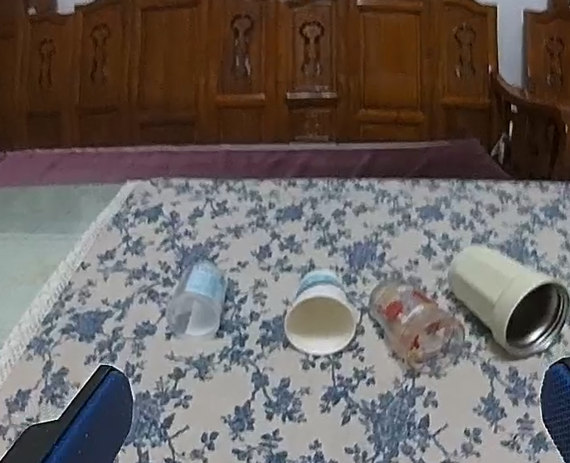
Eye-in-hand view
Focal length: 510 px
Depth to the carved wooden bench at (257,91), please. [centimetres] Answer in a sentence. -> From where the picture was taken, the carved wooden bench at (257,91) is about 155.8 cm away.
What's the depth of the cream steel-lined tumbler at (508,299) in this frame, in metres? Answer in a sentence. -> The range from the camera to the cream steel-lined tumbler at (508,299) is 0.468 m.
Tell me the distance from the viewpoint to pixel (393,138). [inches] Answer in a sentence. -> The estimated depth of pixel (393,138) from the camera is 61.2 in.
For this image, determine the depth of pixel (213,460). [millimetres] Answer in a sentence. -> In this image, the depth of pixel (213,460) is roughly 396 mm.
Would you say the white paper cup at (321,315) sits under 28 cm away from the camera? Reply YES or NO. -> NO
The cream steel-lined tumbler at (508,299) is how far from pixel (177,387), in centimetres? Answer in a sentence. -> The straight-line distance between pixel (177,387) and the cream steel-lined tumbler at (508,299) is 33.8 cm.
